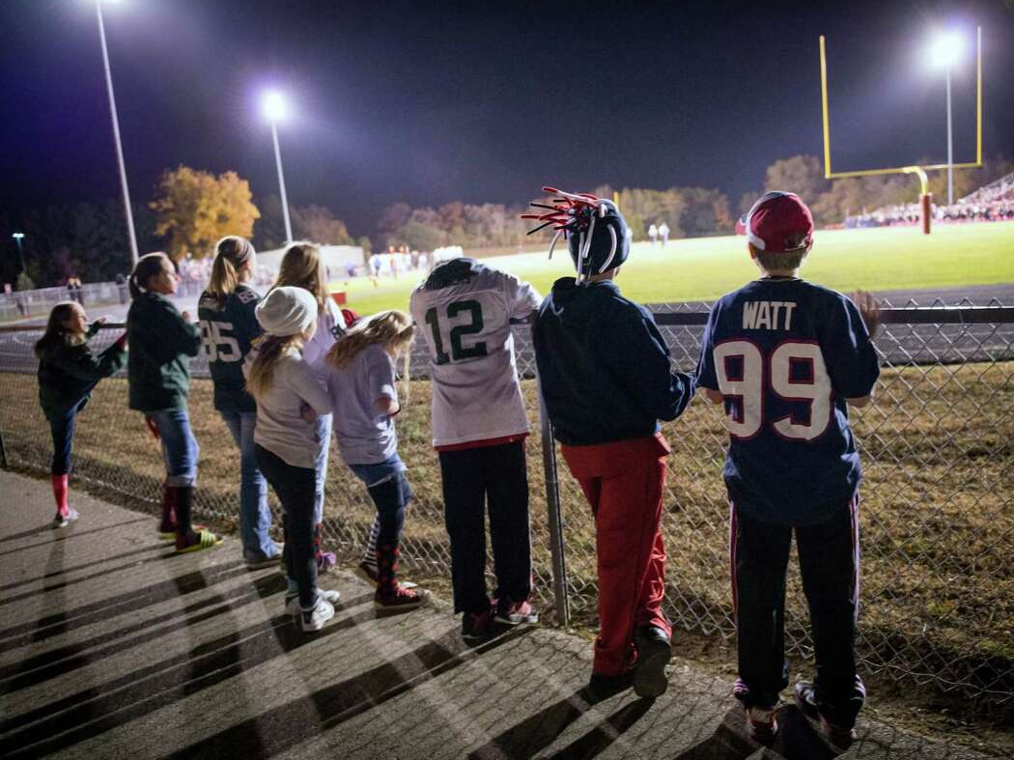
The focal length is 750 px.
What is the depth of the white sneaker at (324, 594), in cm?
404.7
